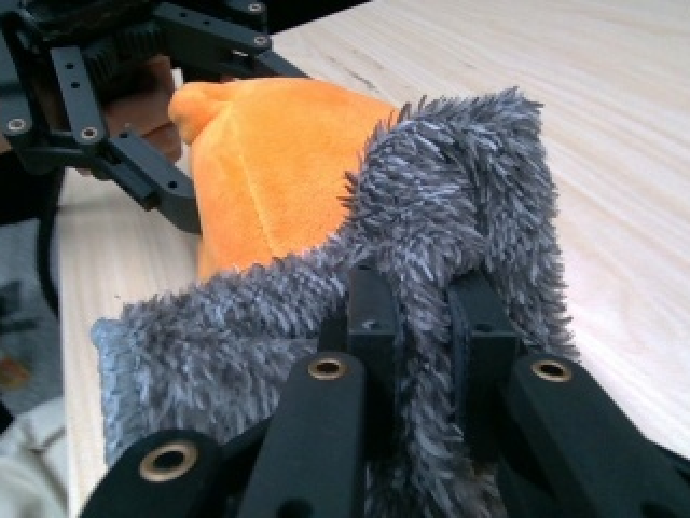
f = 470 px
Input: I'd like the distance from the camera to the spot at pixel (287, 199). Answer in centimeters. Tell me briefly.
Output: 12.0 cm or so.
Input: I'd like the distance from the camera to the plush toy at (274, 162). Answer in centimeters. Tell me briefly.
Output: 12.4 cm or so.
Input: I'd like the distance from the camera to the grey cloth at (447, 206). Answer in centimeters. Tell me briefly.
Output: 9.0 cm or so.
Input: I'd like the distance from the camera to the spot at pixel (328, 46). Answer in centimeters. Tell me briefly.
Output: 47.9 cm or so.
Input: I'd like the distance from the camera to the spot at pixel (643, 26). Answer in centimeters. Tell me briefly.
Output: 39.0 cm or so.
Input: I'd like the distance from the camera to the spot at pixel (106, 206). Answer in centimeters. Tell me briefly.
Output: 34.3 cm or so.
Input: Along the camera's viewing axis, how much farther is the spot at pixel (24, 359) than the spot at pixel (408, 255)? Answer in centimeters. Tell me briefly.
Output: 109.7 cm.
